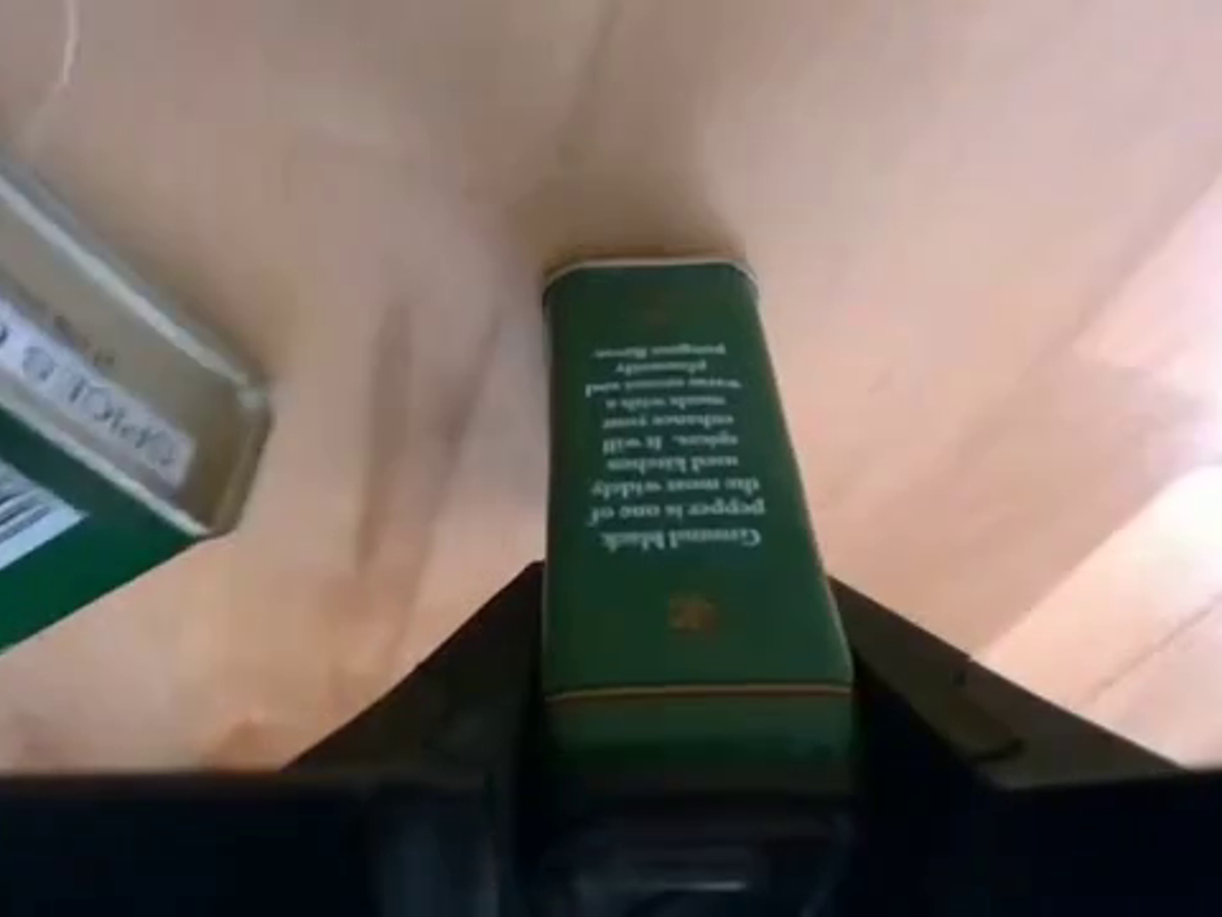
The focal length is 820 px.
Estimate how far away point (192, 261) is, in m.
0.118
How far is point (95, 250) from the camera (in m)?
0.113
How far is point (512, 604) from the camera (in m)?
0.088
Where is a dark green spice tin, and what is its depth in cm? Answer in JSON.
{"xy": [698, 673], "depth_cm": 7.2}
